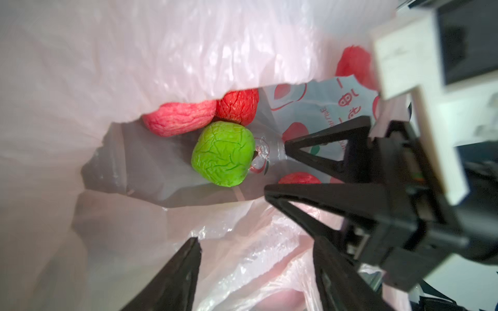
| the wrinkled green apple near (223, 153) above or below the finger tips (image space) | Above |
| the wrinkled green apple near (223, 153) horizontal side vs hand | Left |
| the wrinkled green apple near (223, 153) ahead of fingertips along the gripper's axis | 7.4 cm |
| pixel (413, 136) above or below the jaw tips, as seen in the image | Above |
